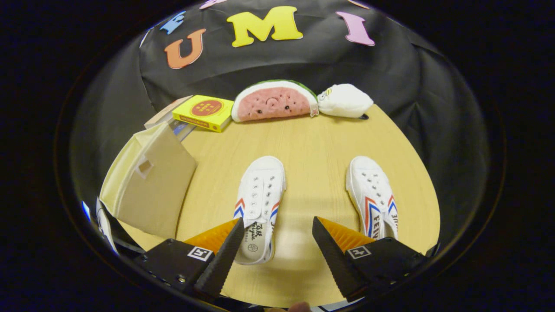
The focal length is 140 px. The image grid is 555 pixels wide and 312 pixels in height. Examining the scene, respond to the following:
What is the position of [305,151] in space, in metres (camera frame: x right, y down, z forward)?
(0.061, -0.020, 0.353)

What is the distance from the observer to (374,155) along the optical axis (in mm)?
317

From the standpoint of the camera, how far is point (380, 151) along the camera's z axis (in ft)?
1.063

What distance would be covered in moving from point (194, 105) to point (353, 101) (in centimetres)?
62.0

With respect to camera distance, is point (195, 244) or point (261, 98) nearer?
point (195, 244)

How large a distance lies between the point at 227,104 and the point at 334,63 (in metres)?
0.574

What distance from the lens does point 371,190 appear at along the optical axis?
198 mm

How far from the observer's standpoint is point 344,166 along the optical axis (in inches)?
11.99

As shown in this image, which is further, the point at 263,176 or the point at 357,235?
the point at 263,176

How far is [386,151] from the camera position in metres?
0.320

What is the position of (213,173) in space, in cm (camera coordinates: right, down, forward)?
(-17.5, 4.3, 32.7)

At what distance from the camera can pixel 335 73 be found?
55.0 centimetres

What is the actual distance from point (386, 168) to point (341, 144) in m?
0.150

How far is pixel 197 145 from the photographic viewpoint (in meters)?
0.428

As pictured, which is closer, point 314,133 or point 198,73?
point 314,133

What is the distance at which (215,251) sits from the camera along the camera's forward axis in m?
0.072

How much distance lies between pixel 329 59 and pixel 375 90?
0.332 meters

